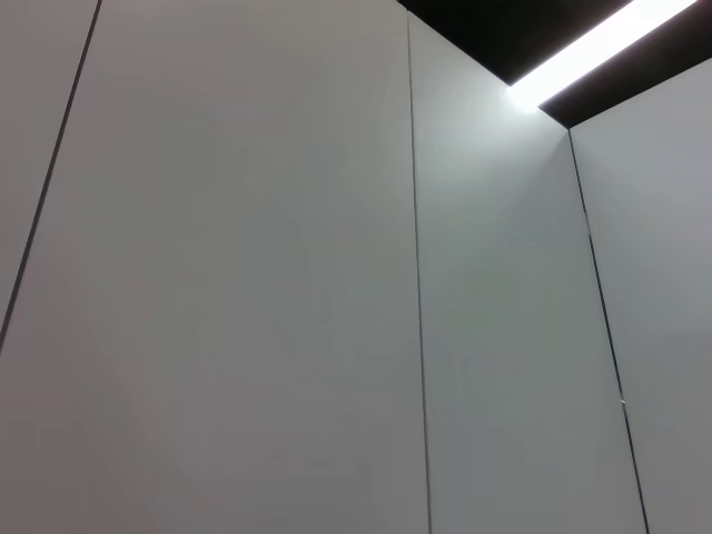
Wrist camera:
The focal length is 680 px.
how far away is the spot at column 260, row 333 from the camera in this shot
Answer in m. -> 0.564
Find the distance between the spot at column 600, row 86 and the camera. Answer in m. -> 3.227
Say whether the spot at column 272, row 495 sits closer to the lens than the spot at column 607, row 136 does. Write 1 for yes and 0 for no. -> 1
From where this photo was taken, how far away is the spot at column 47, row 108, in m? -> 0.514
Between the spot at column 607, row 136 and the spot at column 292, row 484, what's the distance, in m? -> 0.841
